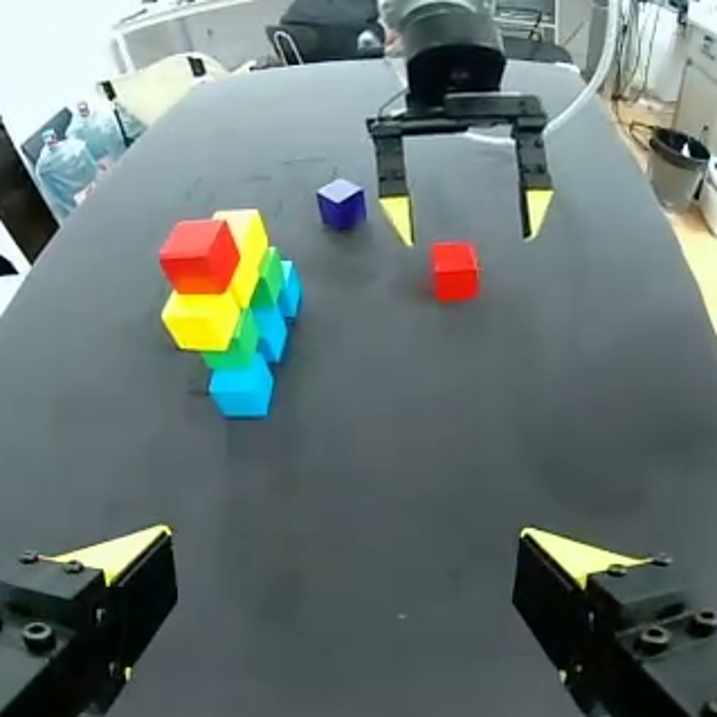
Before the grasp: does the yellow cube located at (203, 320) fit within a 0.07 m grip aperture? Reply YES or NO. YES
